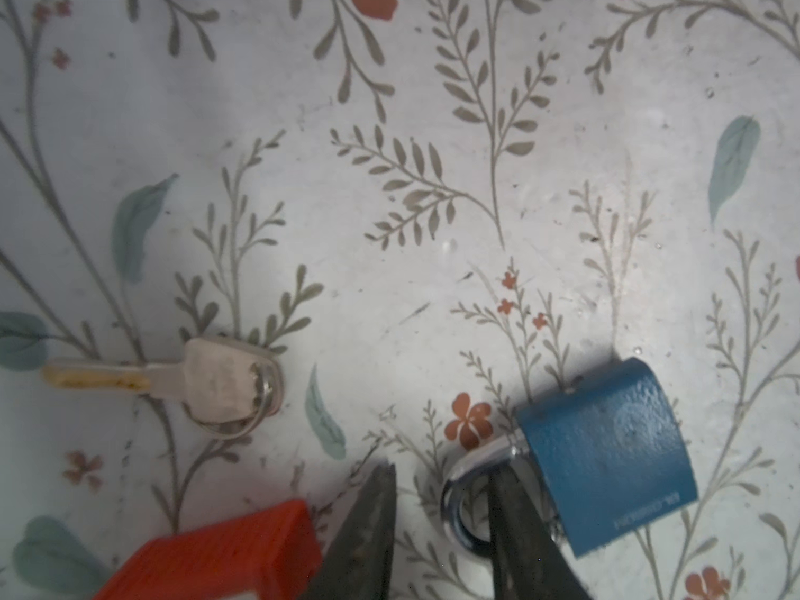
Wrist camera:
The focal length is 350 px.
Which way would you flick the silver shackle near (455, 503), left or right from the camera's view, to widen its gap to the blue padlock near (606, 461)? Format: JSON
Answer:
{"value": "left"}
Using pixel coordinates with the origin at the top-left corner, does the silver shackle near (455, 503) have a smaller x value than the blue padlock near (606, 461)? Format: JSON
Answer:
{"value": "yes"}
